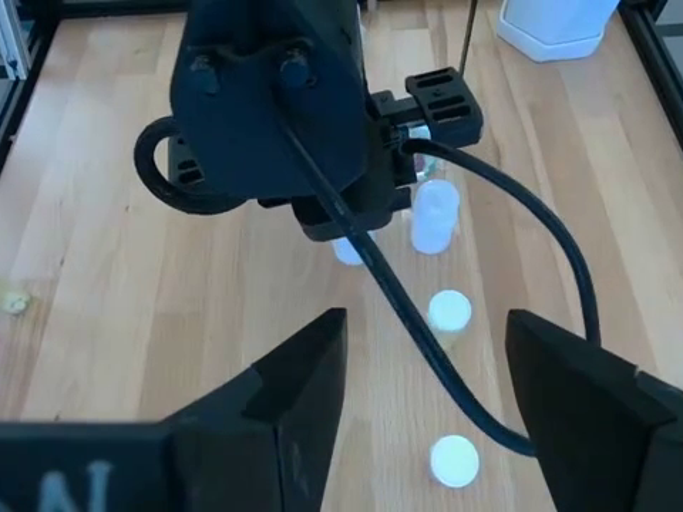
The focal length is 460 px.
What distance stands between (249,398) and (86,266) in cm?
44.6

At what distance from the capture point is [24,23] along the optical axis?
60.4 cm

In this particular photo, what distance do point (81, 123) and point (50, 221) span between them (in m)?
0.130

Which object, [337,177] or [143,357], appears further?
[143,357]

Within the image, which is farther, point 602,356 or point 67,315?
point 67,315

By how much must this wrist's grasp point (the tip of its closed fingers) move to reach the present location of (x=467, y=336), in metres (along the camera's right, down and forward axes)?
(0.074, 0.043, 0.231)

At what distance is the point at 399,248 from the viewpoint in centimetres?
37.9

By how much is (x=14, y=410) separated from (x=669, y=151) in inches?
25.63

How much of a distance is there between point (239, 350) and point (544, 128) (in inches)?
14.98

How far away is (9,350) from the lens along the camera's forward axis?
420 millimetres

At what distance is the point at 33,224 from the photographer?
1.579 feet

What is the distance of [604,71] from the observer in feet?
1.655

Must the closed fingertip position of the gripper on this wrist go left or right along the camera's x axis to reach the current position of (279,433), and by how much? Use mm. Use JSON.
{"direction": "left", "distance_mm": 28}

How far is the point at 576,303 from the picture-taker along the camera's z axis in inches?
15.18

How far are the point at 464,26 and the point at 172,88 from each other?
0.524 metres

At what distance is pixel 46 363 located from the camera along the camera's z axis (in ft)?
1.348

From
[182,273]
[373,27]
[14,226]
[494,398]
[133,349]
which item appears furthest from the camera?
[373,27]

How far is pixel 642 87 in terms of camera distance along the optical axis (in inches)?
19.25

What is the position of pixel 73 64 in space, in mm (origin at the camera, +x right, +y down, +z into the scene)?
(-326, -234, 588)

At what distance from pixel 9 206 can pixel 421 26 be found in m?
0.503

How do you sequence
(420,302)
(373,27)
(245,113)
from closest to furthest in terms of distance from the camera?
(245,113) < (420,302) < (373,27)

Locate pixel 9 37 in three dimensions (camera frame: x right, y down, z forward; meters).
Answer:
(-0.383, -0.253, 0.563)

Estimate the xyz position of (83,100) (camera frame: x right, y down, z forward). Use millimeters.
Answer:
(-297, -181, 557)

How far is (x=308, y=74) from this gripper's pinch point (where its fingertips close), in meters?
0.081

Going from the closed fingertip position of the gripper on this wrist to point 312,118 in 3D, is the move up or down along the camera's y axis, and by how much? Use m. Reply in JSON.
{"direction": "up", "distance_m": 0.061}

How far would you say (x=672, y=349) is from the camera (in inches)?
14.13

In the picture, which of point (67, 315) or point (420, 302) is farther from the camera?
point (67, 315)
